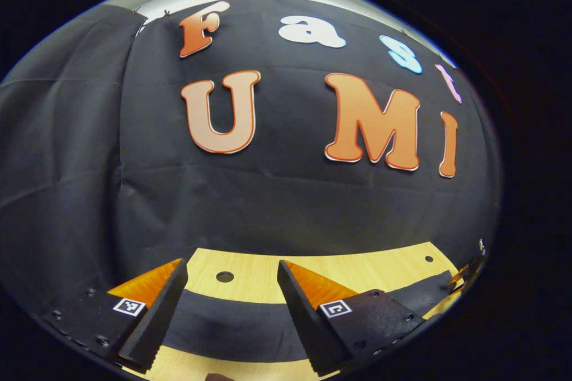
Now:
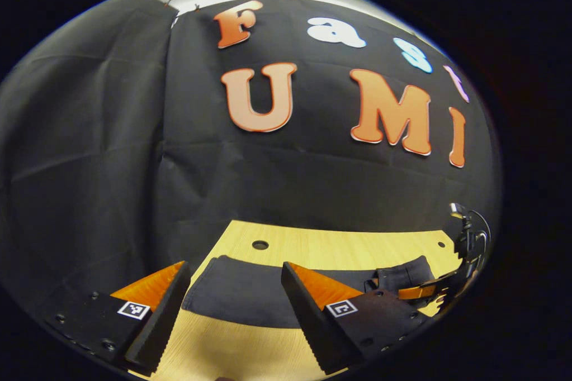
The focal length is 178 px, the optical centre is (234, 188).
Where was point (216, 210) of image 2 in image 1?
[182, 237]
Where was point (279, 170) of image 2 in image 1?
[243, 196]
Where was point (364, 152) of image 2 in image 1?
[340, 172]
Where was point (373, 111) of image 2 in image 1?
[352, 124]
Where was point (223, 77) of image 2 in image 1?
[183, 91]
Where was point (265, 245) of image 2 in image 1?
[231, 276]
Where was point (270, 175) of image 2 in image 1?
[233, 201]
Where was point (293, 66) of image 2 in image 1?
[257, 75]
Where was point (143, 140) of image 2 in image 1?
[99, 167]
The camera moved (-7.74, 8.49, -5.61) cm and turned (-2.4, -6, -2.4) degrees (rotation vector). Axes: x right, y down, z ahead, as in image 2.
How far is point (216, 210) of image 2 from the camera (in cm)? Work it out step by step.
In image 1: (182, 237)
Lens distortion: too large to triangulate
Depth ≈ 80.5 cm
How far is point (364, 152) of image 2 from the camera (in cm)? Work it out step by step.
In image 1: (340, 172)
Lens distortion: too large to triangulate
Depth ≈ 50.6 cm
